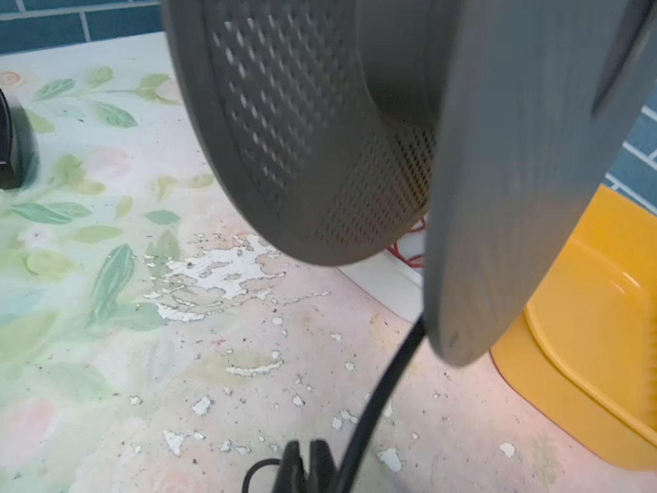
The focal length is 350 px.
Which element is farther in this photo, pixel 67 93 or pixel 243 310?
pixel 67 93

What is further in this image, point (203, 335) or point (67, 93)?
point (67, 93)

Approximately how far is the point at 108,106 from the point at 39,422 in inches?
11.32

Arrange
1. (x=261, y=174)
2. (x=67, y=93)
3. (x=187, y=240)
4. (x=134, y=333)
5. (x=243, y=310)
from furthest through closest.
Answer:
1. (x=67, y=93)
2. (x=187, y=240)
3. (x=243, y=310)
4. (x=134, y=333)
5. (x=261, y=174)

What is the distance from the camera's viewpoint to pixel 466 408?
0.280 m

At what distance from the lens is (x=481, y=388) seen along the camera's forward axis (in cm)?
29.3

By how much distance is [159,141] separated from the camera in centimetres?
34.8

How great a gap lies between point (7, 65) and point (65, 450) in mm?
372

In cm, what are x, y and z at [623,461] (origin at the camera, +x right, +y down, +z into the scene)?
(21.0, 14.4, 26.7)

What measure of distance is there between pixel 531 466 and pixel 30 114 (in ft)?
1.676

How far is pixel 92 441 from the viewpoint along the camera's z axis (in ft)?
0.650

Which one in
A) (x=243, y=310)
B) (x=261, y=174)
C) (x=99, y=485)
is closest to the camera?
(x=261, y=174)

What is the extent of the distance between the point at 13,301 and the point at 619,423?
41.0cm

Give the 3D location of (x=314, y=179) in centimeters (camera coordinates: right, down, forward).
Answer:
(-0.5, -1.9, 11.1)

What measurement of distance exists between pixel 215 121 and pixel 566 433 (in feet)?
1.126

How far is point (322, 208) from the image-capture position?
120 mm

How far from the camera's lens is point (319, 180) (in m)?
0.113

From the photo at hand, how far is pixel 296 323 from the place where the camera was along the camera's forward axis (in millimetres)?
279

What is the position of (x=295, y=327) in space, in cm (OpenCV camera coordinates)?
(-2.7, 6.0, 27.6)

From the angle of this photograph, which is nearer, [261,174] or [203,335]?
[261,174]

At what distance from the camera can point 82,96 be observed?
35.4 centimetres

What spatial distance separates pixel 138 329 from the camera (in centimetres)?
24.1

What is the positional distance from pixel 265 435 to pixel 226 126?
20.3 centimetres
